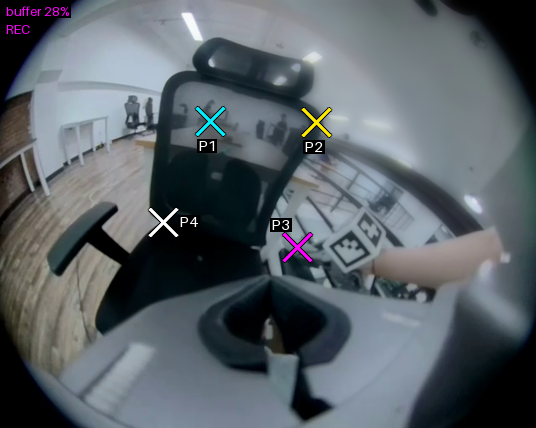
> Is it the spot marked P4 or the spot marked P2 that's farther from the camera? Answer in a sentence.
The spot marked P4 is more distant.
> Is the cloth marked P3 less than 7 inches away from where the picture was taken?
Nope.
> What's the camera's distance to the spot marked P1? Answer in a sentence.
Its depth is about 11.3 inches.
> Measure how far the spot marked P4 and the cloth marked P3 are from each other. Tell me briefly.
Straight line: 19.8 inches.
